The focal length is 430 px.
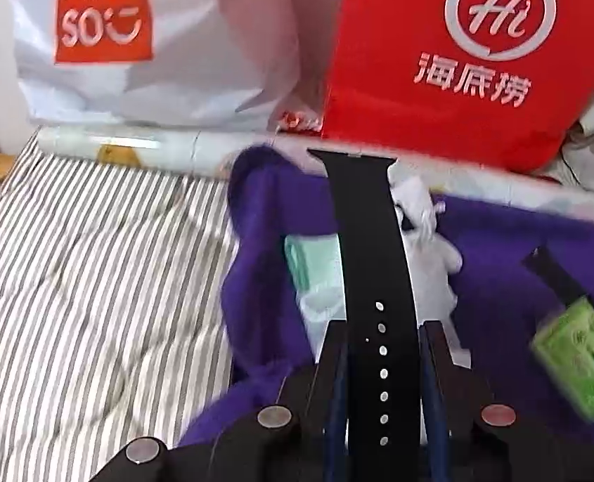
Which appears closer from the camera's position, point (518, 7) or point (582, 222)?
point (518, 7)

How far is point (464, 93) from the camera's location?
12.45 inches

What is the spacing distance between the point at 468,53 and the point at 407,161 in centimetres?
9.9

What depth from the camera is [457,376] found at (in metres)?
0.092

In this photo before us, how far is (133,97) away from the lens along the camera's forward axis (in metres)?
0.288

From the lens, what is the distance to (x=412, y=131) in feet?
1.171

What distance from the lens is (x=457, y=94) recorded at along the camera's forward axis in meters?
0.319

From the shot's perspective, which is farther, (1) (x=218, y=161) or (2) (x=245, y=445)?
(1) (x=218, y=161)

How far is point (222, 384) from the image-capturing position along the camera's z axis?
25.0cm

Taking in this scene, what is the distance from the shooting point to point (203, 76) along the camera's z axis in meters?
0.285

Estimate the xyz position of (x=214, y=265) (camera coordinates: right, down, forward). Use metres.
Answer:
(-0.058, 0.017, 0.297)

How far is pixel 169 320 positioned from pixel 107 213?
0.345 feet

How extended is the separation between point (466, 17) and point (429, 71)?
55 millimetres

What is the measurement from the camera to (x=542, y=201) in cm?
31.0

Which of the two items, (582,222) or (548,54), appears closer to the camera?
(548,54)

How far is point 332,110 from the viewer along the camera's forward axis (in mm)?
358

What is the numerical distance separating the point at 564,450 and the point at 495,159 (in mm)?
348

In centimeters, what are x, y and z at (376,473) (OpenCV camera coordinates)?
(1.8, 6.2, 10.2)

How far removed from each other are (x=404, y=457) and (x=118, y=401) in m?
0.198

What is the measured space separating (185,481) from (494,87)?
34.1 cm

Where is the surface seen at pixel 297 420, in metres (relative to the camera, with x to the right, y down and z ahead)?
(-0.001, 0.035, 0.080)

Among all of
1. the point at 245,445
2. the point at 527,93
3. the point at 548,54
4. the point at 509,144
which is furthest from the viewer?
the point at 509,144

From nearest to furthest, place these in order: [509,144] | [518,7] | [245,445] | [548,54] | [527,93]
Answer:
1. [245,445]
2. [518,7]
3. [548,54]
4. [527,93]
5. [509,144]
